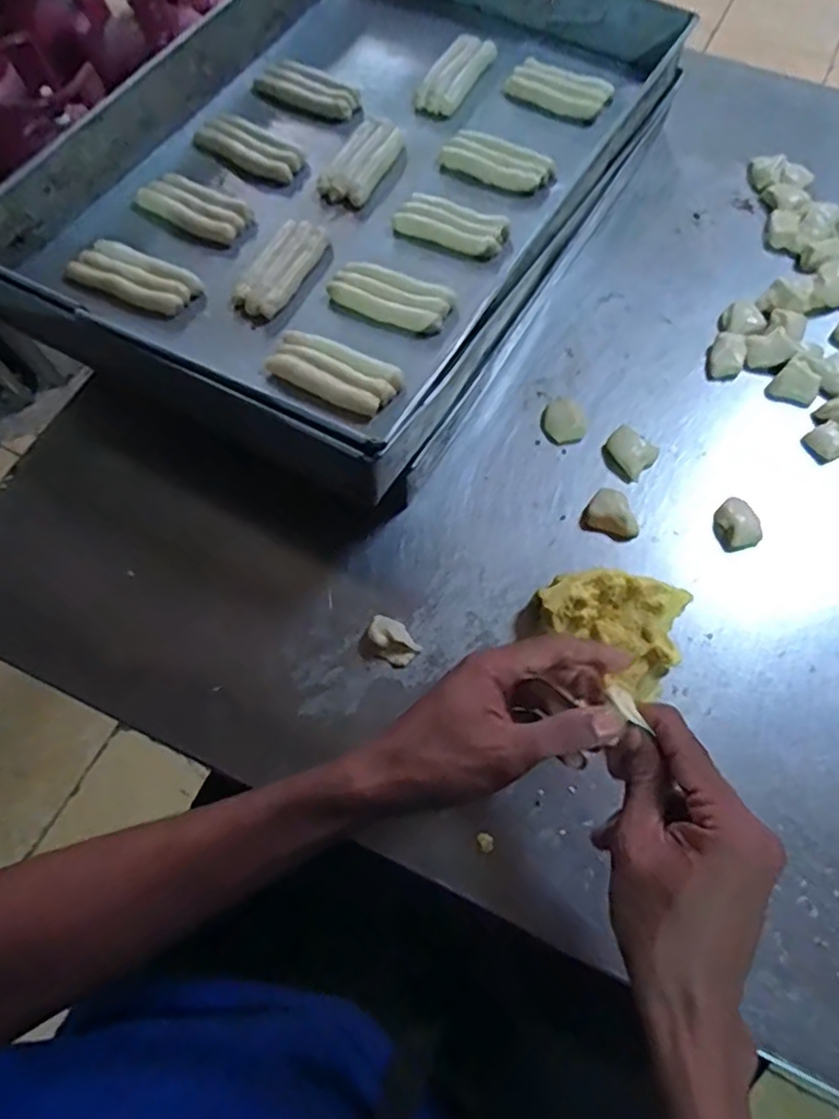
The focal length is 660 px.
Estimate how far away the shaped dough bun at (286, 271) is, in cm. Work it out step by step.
Endpoints: (318, 227), (246, 317)
True span ≈ 10.0 cm
Apparent span = √((318 - 246)² + (317 - 227)²) = 115 px
Depth = focal length × true span / apparent span = 660 × 10.0 / 115 = 57.4 cm
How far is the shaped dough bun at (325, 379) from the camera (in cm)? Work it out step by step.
Endpoints: (274, 349), (393, 398)
True span ≈ 10.2 cm
Apparent span = √((393 - 274)² + (398 - 349)²) = 129 px
Depth = focal length × true span / apparent span = 660 × 10.2 / 129 = 52.2 cm
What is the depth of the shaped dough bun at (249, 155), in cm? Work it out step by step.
Endpoints: (203, 124), (297, 174)
True span ≈ 10.2 cm
Apparent span = √((297 - 203)² + (174 - 124)²) = 106 px
Depth = focal length × true span / apparent span = 660 × 10.2 / 106 = 63.5 cm
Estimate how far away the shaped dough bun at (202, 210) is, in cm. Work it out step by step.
Endpoints: (139, 188), (244, 231)
True span ≈ 10.4 cm
Apparent span = √((244 - 139)² + (231 - 188)²) = 113 px
Depth = focal length × true span / apparent span = 660 × 10.4 / 113 = 60.7 cm
